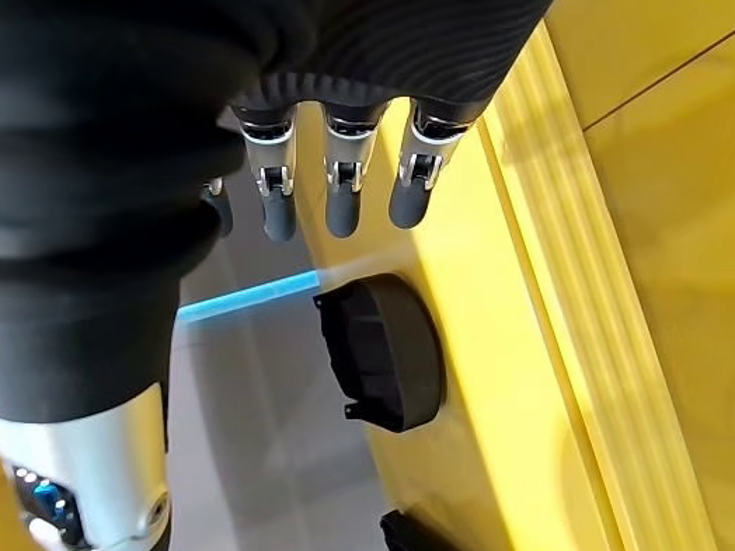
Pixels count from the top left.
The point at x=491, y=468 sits 13.7 inches from the camera.
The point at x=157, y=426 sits 2.7 inches from the camera.
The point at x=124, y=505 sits 2.7 inches from the camera.
